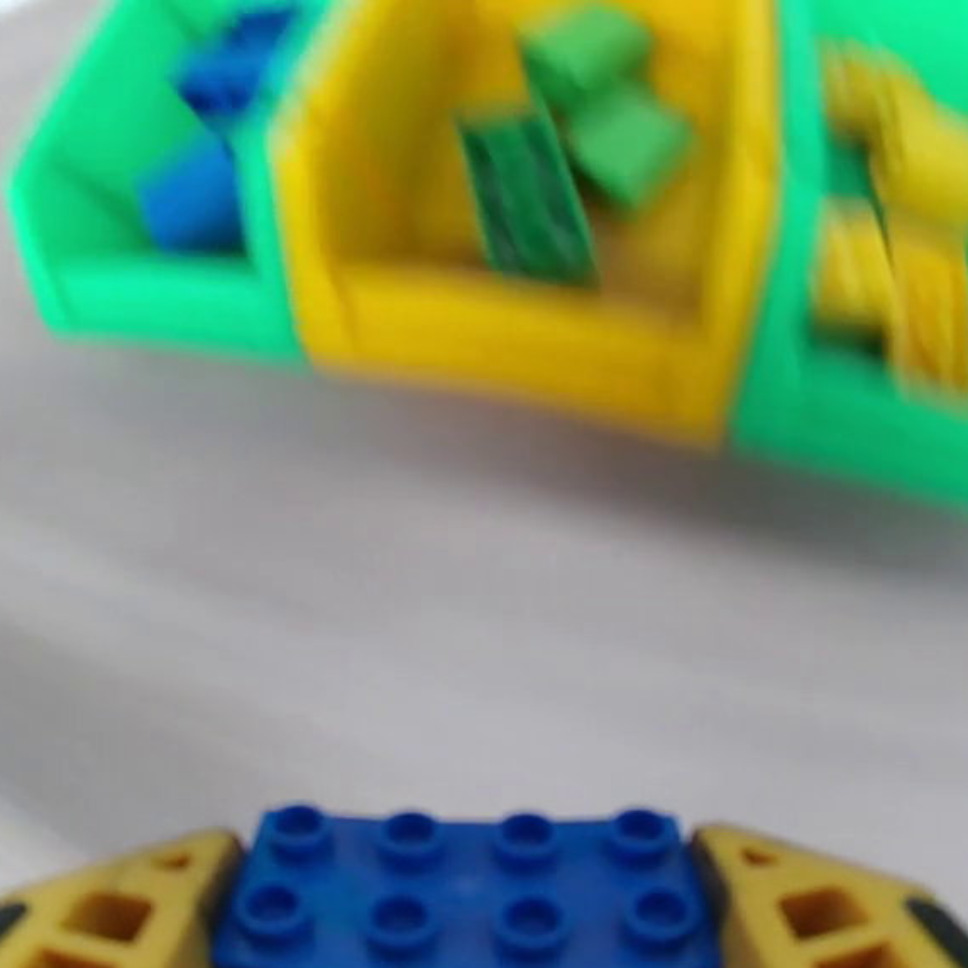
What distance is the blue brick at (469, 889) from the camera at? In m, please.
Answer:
0.065 m.
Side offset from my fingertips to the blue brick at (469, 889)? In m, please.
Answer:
Estimate: 0.002 m left.
